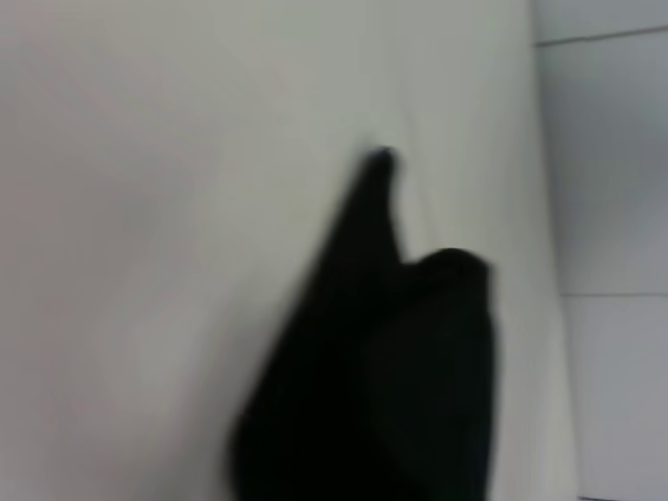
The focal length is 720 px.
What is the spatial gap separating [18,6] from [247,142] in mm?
86

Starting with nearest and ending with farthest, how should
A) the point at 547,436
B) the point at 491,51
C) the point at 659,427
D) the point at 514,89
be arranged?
the point at 491,51 → the point at 514,89 → the point at 547,436 → the point at 659,427

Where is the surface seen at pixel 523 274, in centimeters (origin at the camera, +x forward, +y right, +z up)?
(73.0, 18.9, -2.4)

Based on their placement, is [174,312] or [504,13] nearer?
[174,312]

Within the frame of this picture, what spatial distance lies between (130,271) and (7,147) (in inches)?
1.57

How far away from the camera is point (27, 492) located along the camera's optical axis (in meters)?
0.127

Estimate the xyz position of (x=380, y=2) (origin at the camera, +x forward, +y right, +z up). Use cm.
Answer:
(33.4, 2.1, 11.4)

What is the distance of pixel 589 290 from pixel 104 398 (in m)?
1.007

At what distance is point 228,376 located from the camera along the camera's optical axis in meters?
0.193

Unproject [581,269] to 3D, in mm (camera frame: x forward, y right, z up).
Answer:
(1053, 354, -28)

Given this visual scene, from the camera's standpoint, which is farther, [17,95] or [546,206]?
[546,206]

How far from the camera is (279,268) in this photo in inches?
8.84

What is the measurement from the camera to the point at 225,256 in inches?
7.62

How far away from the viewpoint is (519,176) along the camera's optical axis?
730 mm

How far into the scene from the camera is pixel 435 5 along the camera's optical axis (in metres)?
0.432

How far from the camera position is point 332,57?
27.5 centimetres

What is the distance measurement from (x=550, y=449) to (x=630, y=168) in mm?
381

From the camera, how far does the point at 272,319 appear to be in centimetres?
21.8

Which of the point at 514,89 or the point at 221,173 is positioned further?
the point at 514,89

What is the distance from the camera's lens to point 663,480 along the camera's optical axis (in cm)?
116.9

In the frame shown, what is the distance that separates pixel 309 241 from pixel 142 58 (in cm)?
9.9

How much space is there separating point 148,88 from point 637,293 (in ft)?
3.290

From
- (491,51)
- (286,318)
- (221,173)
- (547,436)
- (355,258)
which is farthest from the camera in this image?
(547,436)
